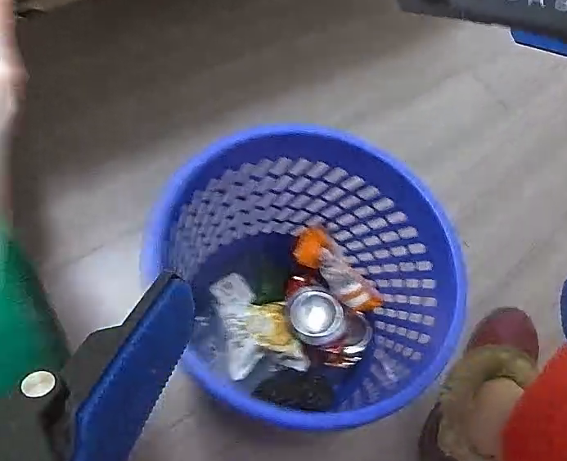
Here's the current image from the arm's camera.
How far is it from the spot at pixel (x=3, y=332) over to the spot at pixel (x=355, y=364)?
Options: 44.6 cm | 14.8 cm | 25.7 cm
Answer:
44.6 cm
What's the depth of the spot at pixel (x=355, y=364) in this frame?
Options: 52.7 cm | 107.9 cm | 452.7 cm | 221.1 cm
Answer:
52.7 cm
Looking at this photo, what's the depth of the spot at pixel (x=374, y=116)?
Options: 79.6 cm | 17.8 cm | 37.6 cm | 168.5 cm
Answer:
79.6 cm
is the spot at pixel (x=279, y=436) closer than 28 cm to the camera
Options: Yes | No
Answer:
No
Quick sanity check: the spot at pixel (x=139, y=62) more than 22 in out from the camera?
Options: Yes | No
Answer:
Yes
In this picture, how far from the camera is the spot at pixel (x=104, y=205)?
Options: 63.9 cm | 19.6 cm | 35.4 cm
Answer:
63.9 cm
